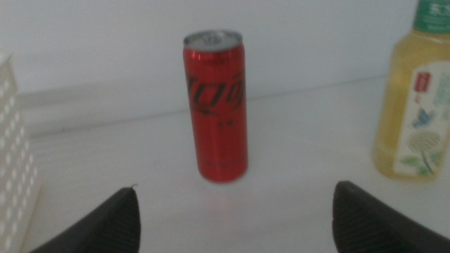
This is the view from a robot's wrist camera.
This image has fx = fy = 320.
Q: how far left-right is the upright red soda can at (216, 105) relative to the hand
Give it in centimeters.
A: 1.2 cm left
Q: Would moving the gripper 7 cm in its pointing direction leave it still before the upright red soda can at (216, 105)?
A: yes
